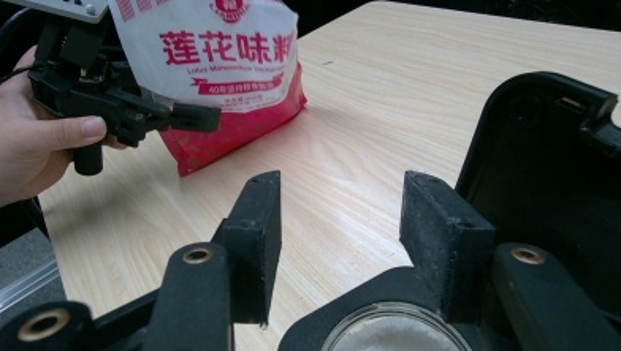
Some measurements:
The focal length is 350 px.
lens-to-surface at x=431, y=141 distance: 321 mm
distance from camera to the surface at x=457, y=200: 83 mm
measured depth of the surface at x=347, y=111: 384 mm
proximity winner the surface at x=357, y=125 vs the surface at x=114, y=113: The surface at x=114, y=113
